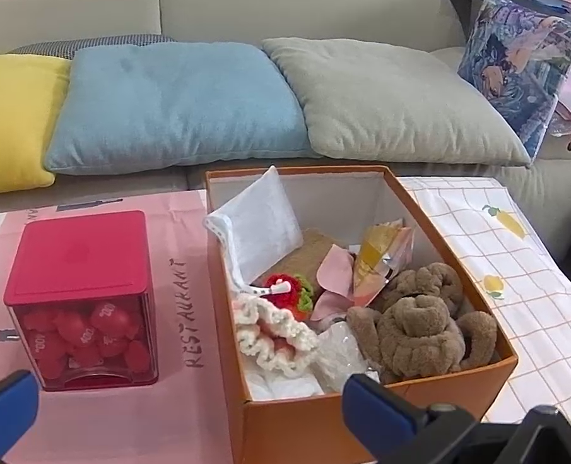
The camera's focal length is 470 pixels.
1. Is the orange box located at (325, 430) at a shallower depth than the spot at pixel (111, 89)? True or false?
True.
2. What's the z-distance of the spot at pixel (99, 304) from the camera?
Approximately 35.3cm.
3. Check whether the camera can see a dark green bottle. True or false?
False.
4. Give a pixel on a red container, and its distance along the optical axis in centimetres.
(82, 297), 33.6cm
